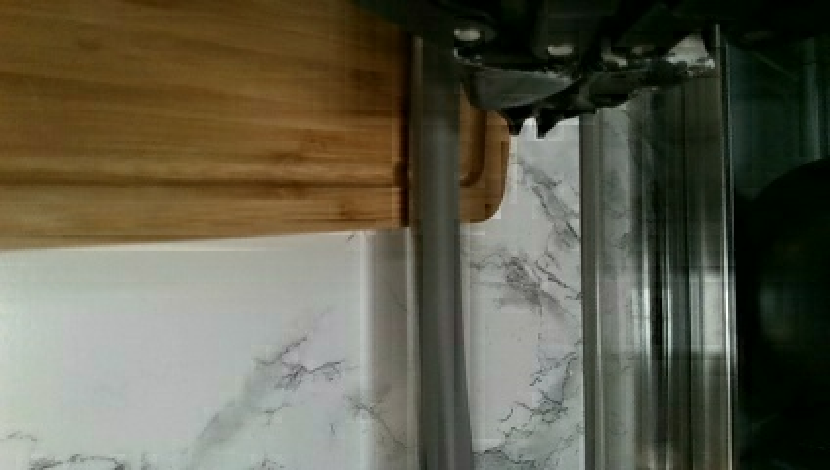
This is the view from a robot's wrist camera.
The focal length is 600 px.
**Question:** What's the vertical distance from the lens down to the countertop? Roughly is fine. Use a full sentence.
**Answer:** The camera is 18 cm above the countertop.

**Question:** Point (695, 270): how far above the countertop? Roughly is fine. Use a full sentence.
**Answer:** Measured up from the countertop, point (695, 270) is at 4 cm.

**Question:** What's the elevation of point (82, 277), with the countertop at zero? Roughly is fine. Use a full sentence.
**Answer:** Relative to the countertop, the height of point (82, 277) is 0 cm.

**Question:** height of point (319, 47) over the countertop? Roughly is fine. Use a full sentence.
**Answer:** Measured up from the countertop, point (319, 47) is at 2 cm.

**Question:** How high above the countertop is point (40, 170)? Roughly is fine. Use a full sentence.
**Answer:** Relative to the countertop, the height of point (40, 170) is 2 cm.

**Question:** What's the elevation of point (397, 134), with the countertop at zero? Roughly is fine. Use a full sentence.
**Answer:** Point (397, 134) is 2 cm above the countertop.

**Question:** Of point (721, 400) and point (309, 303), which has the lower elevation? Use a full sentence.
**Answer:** Of point (721, 400) and point (309, 303), point (309, 303) is lower.

